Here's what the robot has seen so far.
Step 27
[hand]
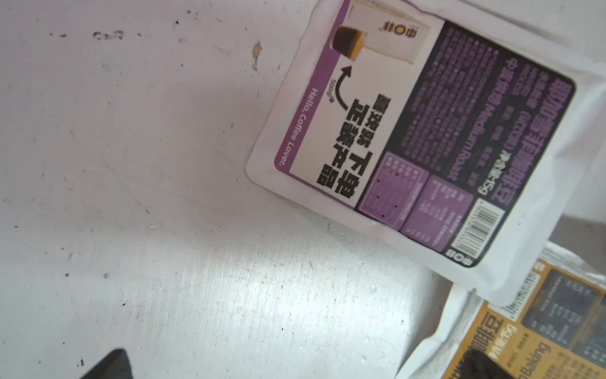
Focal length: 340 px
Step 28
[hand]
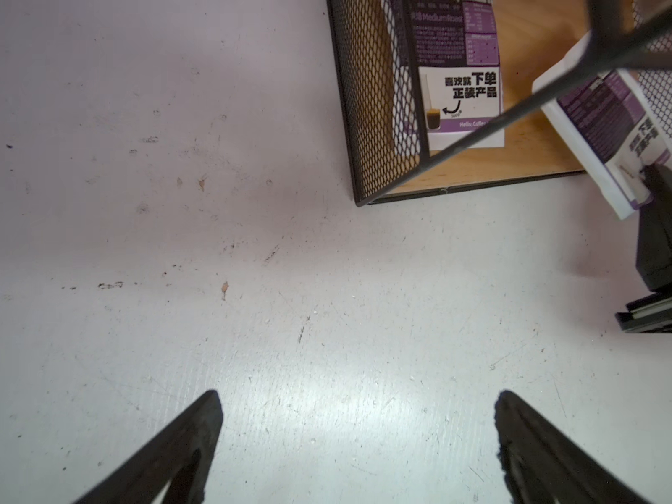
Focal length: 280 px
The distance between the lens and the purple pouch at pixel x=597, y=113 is 0.19 m.
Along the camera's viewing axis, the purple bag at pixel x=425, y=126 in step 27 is 0.15 m out.
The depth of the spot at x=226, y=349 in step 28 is 0.18 m.
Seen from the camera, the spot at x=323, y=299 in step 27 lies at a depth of 0.16 m.
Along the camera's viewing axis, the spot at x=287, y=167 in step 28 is 0.19 m out.
